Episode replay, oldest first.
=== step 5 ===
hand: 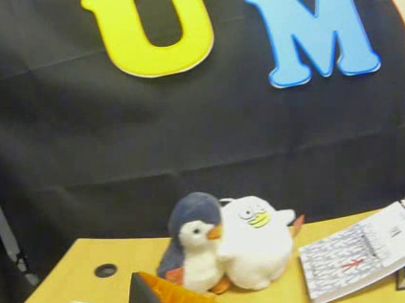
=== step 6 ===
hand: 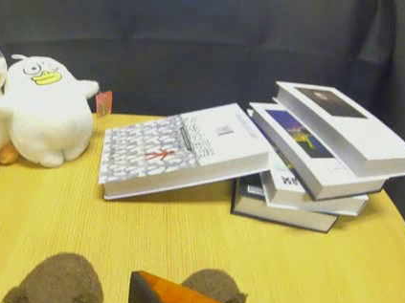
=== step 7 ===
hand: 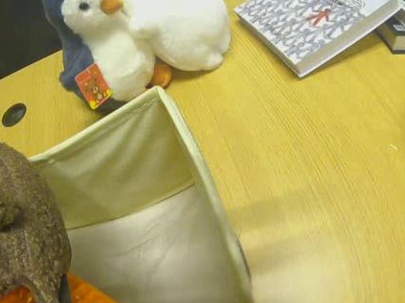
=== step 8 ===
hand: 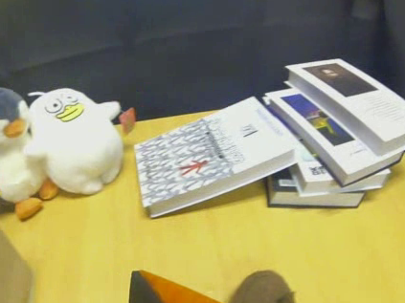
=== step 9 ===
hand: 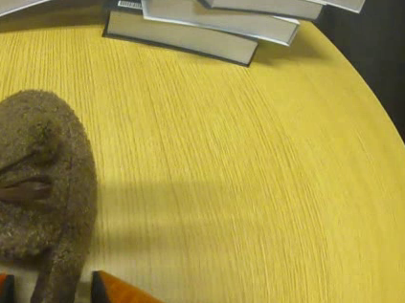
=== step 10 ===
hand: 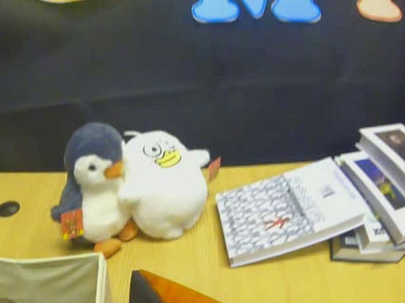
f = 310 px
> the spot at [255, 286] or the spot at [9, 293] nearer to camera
spot at [9, 293]
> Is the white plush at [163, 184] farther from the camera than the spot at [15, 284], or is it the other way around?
white plush at [163, 184]
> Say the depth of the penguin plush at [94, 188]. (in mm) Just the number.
414
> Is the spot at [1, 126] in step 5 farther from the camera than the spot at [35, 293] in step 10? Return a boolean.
True
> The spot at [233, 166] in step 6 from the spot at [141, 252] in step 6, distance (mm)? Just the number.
170
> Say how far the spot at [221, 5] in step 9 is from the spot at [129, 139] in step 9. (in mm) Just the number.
173
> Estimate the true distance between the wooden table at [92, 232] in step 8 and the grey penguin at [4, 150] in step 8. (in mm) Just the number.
195
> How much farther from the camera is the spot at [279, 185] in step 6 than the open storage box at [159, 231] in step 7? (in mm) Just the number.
103
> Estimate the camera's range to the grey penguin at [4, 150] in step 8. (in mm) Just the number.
379
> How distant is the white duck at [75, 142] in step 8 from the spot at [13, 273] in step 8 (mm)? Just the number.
236
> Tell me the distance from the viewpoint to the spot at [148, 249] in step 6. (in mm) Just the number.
343
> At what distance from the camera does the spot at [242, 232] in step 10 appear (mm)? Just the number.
490
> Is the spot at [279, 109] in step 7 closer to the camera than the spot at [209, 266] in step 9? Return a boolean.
False
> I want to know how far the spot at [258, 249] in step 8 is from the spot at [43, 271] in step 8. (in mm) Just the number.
301
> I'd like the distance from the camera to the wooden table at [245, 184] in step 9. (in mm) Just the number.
234
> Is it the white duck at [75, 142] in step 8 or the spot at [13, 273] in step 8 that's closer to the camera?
spot at [13, 273] in step 8
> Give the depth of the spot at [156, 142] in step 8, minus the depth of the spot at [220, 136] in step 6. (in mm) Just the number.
94
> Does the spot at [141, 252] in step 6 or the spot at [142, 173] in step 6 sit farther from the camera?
spot at [142, 173] in step 6
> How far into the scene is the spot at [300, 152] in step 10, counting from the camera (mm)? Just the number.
842
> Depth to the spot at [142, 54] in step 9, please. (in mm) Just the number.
287
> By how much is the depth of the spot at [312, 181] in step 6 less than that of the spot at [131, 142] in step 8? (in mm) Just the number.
218
